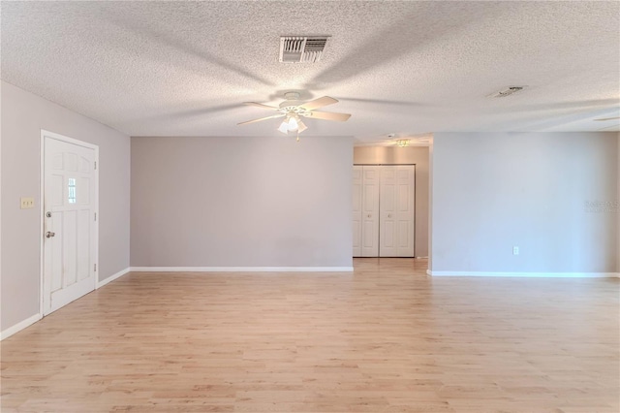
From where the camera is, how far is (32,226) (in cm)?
324

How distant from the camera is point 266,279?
503cm

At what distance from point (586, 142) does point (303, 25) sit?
5.74 metres

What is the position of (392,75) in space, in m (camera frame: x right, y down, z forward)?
(0.72, -1.14, 2.70)

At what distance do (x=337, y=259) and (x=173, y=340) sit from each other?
330 cm

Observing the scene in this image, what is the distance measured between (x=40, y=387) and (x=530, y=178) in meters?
6.65

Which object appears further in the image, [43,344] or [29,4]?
[43,344]

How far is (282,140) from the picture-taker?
557cm

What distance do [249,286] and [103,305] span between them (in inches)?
71.7

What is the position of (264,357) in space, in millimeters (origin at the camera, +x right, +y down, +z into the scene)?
(-371, 1239, 2559)

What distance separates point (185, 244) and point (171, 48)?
4001 mm

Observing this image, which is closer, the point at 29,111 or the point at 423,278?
the point at 29,111

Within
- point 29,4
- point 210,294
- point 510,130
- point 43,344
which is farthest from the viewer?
point 510,130

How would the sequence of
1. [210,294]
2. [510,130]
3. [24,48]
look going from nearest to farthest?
[24,48] → [210,294] → [510,130]

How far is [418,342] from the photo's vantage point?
9.31 ft

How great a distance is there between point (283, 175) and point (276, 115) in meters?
2.04

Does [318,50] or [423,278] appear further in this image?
[423,278]

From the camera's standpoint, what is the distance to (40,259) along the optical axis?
3.35 meters

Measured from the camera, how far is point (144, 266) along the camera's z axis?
18.2ft

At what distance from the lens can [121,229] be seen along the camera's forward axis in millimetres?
5254

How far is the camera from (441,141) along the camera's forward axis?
5.33 metres

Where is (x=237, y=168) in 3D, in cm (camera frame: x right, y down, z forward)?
(-129, -68, 557)

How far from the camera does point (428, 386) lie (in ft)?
7.16
